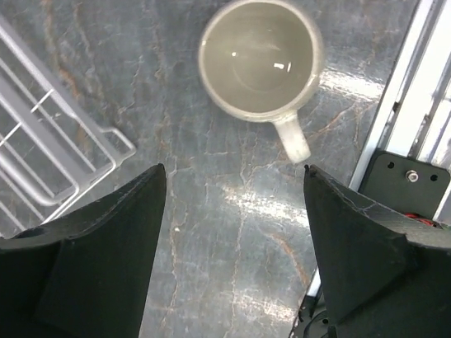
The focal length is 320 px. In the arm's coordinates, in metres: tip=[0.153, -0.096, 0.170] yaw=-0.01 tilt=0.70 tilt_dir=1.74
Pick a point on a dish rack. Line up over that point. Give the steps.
Dish rack: pixel (26, 125)
Where the gripper would land: (260, 124)
Offset right in the image ~ -0.151 m
Offset up in the image ~ 0.012 m
Image right, in the arm's axes = (cos(yaw), sin(yaw)) = (cos(-0.01), sin(-0.01)) = (1.000, -0.010)
Image up, in the arm's axes = (-sin(yaw), cos(yaw)) = (0.010, 1.000)
Move = offset right * image right + offset up * image up = -0.151 * (1.000, -0.010) + 0.012 * (0.010, 1.000) = (-0.151, 0.014) m
Goal = tip + move = (0.153, -0.096) + (-0.151, 0.014) = (0.002, -0.082) m
Length of the move = sqrt((-0.151)**2 + 0.014**2) = 0.152 m
Lined up before moving (within 0.02 m)? 0.152 >= 0.02, so no
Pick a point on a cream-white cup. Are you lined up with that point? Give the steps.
Cream-white cup: pixel (260, 44)
Where the gripper would land: (260, 124)
Offset right in the image ~ -0.001 m
Offset up in the image ~ 0.073 m
Image right, in the arm's axes = (cos(yaw), sin(yaw)) = (cos(-0.01), sin(-0.01)) = (1.000, -0.010)
Image up, in the arm's axes = (-sin(yaw), cos(yaw)) = (0.010, 1.000)
Move = offset right * image right + offset up * image up = -0.001 * (1.000, -0.010) + 0.073 * (0.010, 1.000) = (0.000, 0.073) m
Goal = tip + move = (0.153, -0.096) + (0.000, 0.073) = (0.153, -0.023) m
Length of the move = sqrt(0.000**2 + 0.073**2) = 0.073 m
Lined up (within 0.02 m)? 0.073 >= 0.02, so no
